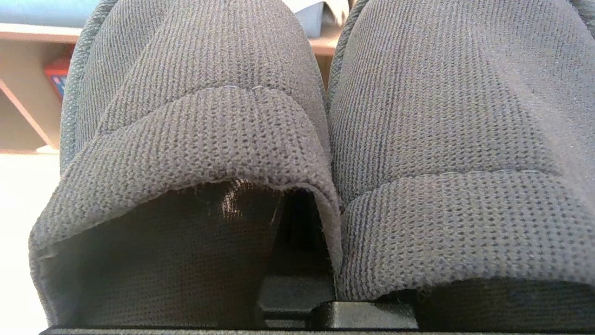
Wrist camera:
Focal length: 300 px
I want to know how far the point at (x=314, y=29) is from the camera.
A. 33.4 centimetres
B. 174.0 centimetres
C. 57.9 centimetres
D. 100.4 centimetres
C
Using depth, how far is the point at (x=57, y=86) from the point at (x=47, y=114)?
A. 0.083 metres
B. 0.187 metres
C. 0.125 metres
A
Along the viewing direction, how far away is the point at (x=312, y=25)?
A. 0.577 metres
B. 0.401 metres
A
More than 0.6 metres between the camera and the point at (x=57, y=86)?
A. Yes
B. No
A
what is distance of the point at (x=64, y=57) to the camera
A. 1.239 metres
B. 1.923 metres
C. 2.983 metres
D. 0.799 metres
D
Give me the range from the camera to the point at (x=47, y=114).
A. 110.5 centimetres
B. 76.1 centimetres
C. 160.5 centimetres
B
